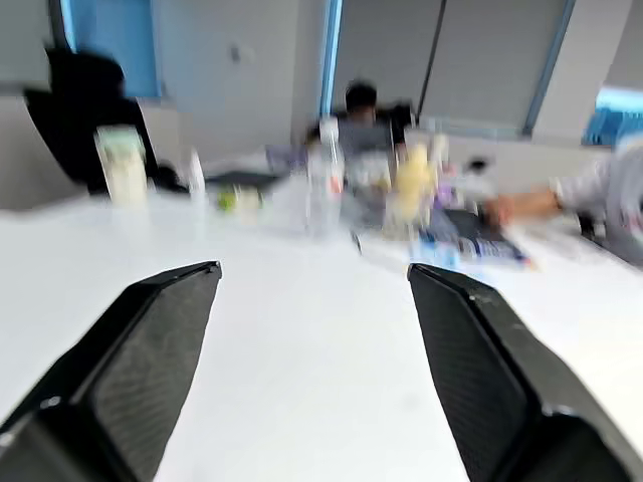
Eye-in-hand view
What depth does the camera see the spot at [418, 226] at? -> ~26.0 inches.
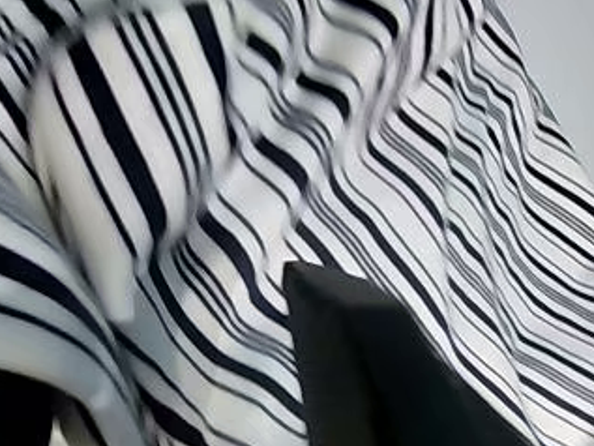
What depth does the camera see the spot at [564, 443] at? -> ~11.5 inches.
